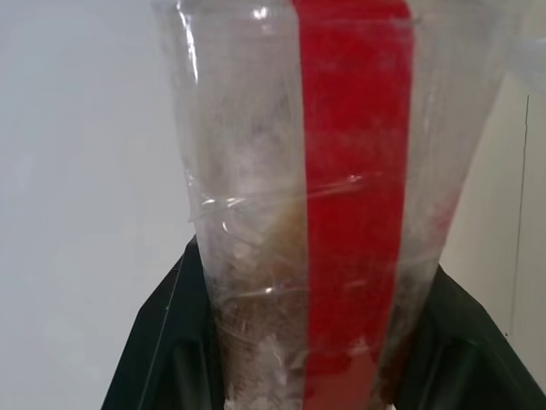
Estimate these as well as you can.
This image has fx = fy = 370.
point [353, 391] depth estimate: 7 centimetres.
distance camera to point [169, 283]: 7 centimetres.
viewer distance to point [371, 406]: 7 centimetres.
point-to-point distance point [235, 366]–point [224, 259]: 2 centimetres.
